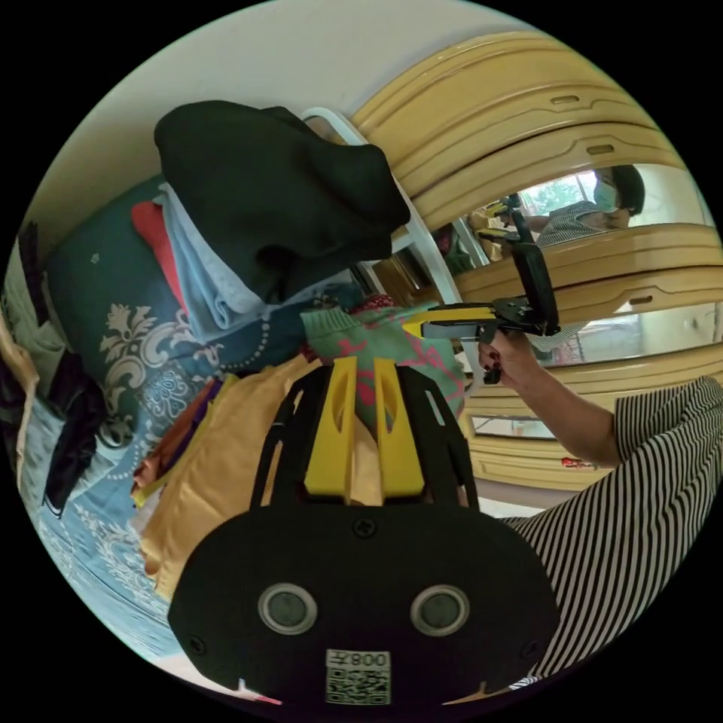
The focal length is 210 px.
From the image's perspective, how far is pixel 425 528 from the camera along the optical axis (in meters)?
0.047

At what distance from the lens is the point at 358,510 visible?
5.2 centimetres

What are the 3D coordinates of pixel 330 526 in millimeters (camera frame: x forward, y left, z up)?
(48, 9, -43)

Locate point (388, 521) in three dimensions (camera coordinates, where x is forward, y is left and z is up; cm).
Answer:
(4.9, -0.7, -4.3)

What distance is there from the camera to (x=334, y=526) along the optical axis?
0.048m

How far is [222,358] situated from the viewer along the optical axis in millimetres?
440

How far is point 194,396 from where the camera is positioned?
0.406 m

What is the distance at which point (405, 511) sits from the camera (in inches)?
2.02

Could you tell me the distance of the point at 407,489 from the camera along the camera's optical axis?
0.208 ft

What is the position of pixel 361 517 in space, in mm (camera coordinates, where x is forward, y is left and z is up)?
(50, 1, -42)

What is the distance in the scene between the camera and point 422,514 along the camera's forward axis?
0.165 feet

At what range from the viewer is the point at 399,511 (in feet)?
0.169
